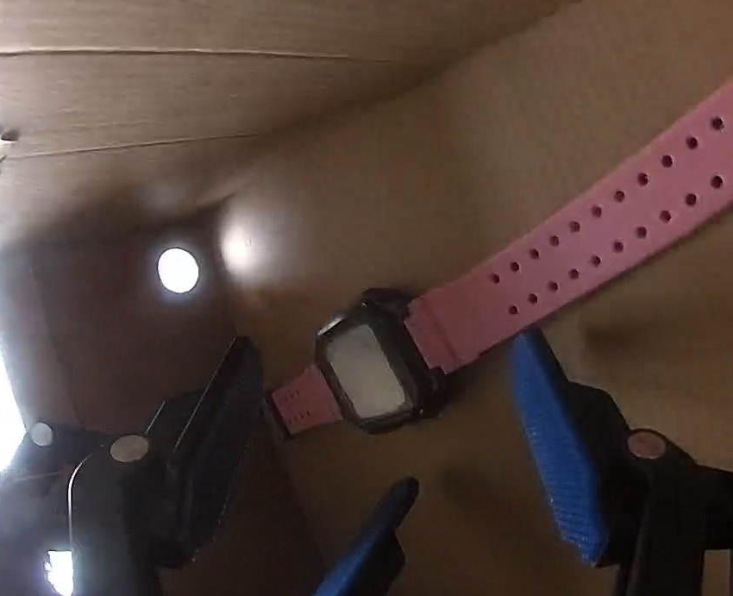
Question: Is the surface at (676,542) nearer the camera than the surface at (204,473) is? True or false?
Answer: true

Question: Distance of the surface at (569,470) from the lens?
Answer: 85 mm

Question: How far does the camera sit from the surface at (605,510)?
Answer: 74 mm

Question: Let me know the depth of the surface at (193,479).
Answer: 78 mm

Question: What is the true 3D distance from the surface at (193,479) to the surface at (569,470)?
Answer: 62 mm

